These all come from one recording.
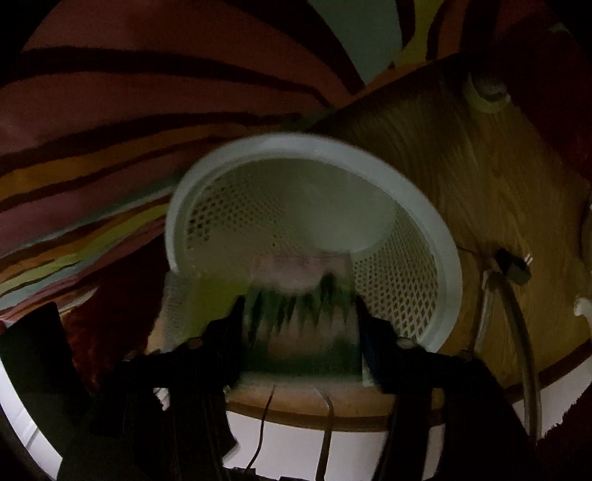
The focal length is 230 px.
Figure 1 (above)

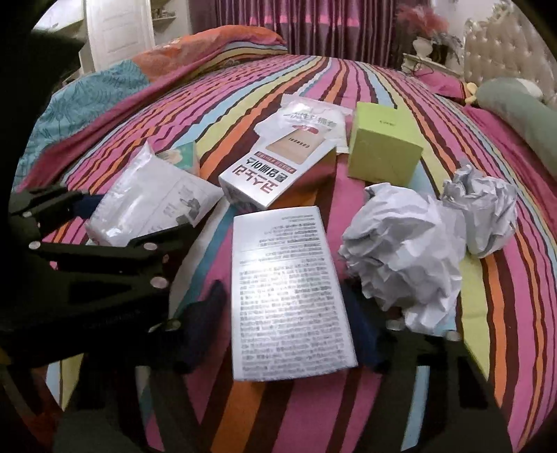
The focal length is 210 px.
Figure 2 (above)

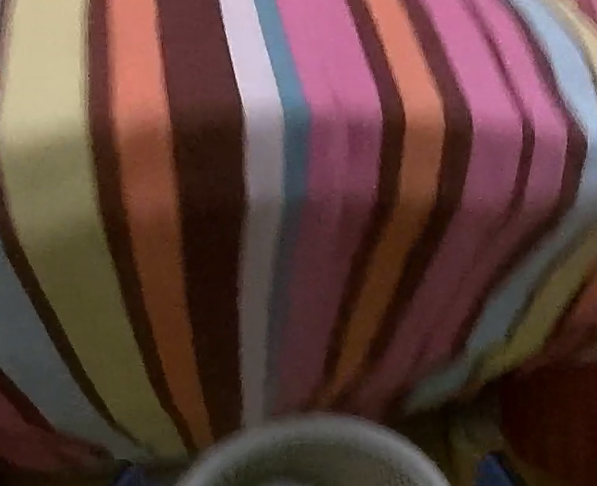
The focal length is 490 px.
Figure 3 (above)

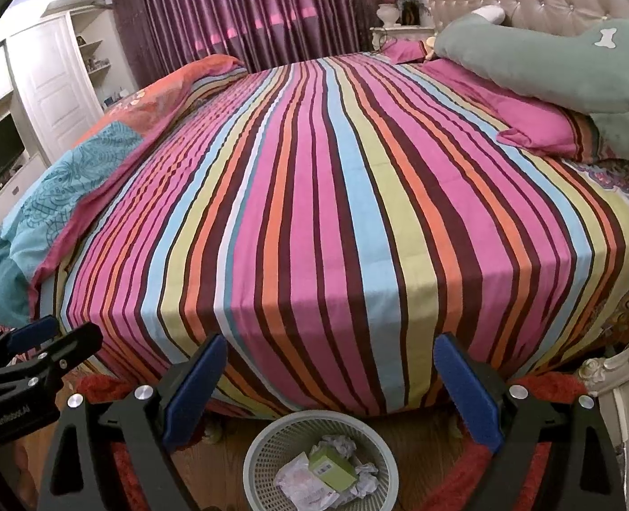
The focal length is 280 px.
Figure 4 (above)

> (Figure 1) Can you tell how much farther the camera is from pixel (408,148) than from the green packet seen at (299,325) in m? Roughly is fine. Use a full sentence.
From the viewpoint, pixel (408,148) is farther than the green packet seen at (299,325) by approximately 0.18 m.
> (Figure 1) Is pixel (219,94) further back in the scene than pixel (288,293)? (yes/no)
No.
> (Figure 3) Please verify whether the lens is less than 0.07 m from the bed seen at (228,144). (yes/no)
No.
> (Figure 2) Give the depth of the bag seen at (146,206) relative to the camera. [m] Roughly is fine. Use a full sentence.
The bag seen at (146,206) has a depth from the camera of 0.11 m.
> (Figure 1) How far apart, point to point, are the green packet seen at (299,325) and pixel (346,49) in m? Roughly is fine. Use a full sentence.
The direct distance between the green packet seen at (299,325) and pixel (346,49) works out to 0.13 m.
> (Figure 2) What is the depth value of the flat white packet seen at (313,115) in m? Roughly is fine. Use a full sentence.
The flat white packet seen at (313,115) appears at a camera distance of 0.19 m.
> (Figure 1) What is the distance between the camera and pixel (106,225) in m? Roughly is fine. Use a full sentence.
From where the picture was taken, pixel (106,225) is about 0.12 m away.
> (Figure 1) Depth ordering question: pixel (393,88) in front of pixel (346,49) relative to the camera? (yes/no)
No.
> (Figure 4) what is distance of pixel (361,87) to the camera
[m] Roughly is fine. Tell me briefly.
The depth of pixel (361,87) is 0.65 m.
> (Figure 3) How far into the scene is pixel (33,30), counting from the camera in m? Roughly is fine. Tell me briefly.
Looking through the camera, pixel (33,30) is about 0.15 m away.
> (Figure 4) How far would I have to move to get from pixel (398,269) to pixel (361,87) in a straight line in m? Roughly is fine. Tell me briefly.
Straight-line distance, pixel (398,269) to pixel (361,87): 0.63 m.
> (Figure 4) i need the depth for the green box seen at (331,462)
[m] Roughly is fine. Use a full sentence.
Looking through the camera, the green box seen at (331,462) is about 0.39 m away.
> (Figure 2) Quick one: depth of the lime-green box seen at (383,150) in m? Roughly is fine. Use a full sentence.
The z-distance from the camera to the lime-green box seen at (383,150) is 0.15 m.
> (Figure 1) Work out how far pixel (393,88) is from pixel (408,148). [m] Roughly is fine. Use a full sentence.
The actual distance between pixel (393,88) and pixel (408,148) is close to 0.09 m.
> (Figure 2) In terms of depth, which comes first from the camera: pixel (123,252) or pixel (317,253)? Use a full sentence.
Looking at pixel (123,252) and pixel (317,253), the camera sits closer to pixel (123,252).
